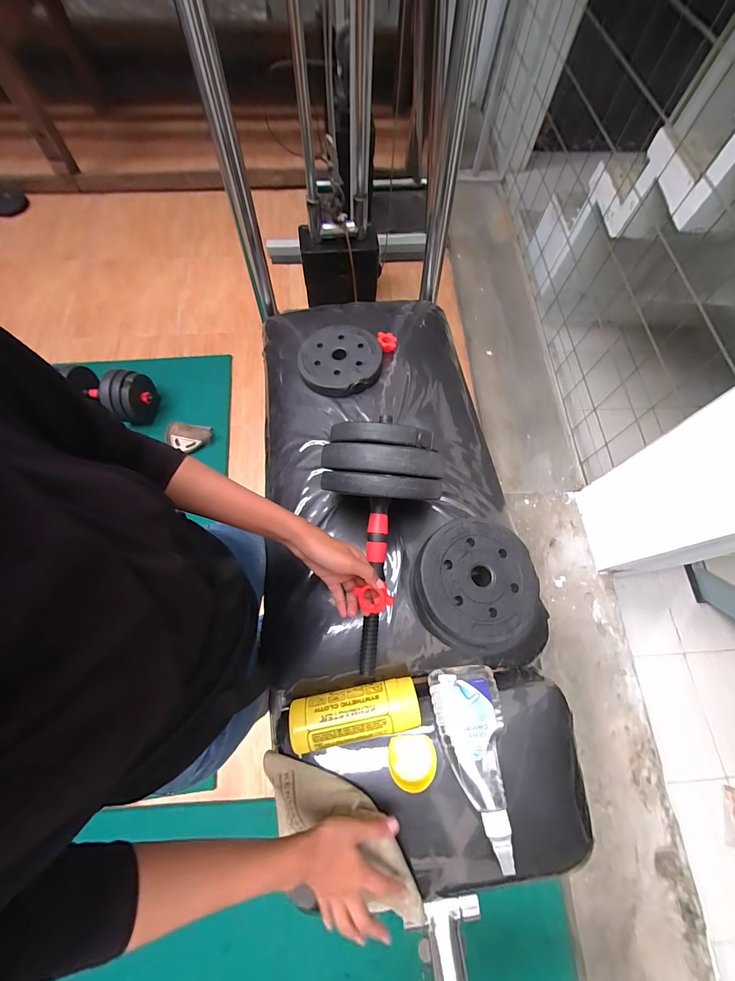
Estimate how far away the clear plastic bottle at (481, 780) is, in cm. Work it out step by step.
Endpoints: (461, 666), (503, 876)
Real size: about 29.1 cm
Apparent size = sqrt((503 - 461)^2 + (876 - 666)^2) = 214 px
Focal length: about 360 px
Depth = focal length * real size / apparent size = 360 * 29.1 / 214 = 49.0 cm
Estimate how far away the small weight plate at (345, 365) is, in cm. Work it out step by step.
Endpoints: (297, 361), (382, 361)
Real size: about 17.8 cm
Apparent size = 382 - 297 = 85 px
Depth = focal length * real size / apparent size = 360 * 17.8 / 85 = 75.4 cm
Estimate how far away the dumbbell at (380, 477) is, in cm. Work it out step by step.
Endpoints: (330, 434), (376, 665)
Real size: about 33.4 cm
Apparent size = sqrt((376 - 330)^2 + (665 - 434)^2) = 236 px
Depth = focal length * real size / apparent size = 360 * 33.4 / 236 = 50.9 cm
